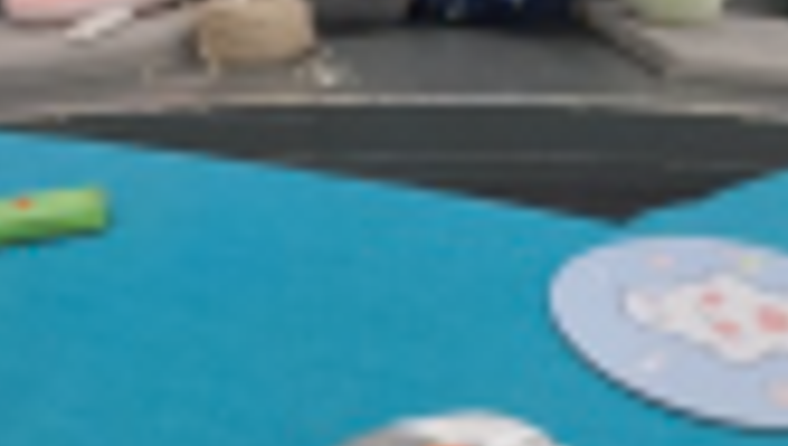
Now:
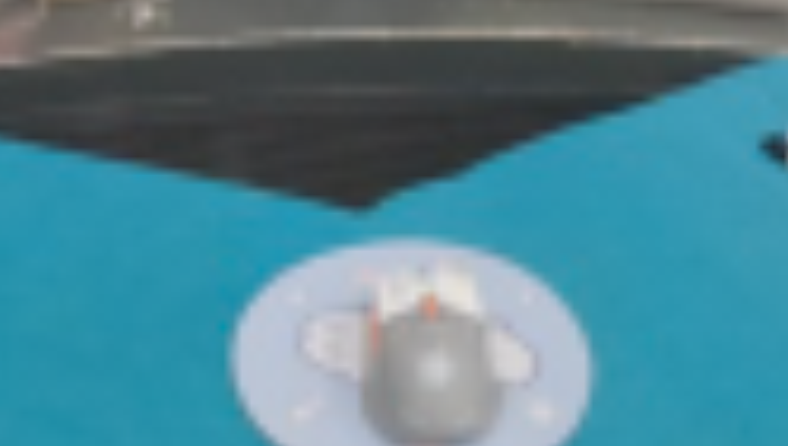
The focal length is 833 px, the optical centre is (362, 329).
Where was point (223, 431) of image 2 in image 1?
[558, 383]
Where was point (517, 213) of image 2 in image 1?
[764, 229]
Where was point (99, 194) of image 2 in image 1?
[337, 197]
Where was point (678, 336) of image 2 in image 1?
out of view
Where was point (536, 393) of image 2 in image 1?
out of view
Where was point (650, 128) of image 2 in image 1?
out of view
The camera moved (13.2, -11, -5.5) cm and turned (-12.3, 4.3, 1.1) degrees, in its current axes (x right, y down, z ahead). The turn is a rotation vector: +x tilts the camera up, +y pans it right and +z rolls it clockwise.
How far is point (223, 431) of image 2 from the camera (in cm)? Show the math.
In image 1: (558, 383)
Lens distortion: small
With the camera's turn undone = (558, 383) rotated by (12.3, -4.3, -1.1) degrees = (494, 200)
Parallax in x = 494 − 223 = 271 px
Pixels from centre = 494 − 362 = 132 px
Depth = (focal length × move right − pixels from centre × move ahead) ÷ parallax = (833 × 13.2 − 132 × (-5.5)) ÷ 271 = (10995.6 − (-726)) ÷ 271 = 11721.6 ÷ 271 = 43.3 cm
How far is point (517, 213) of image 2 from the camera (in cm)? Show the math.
In image 1: (764, 229)
Lens distortion: too large to triangulate
Depth ≈ 59.1 cm
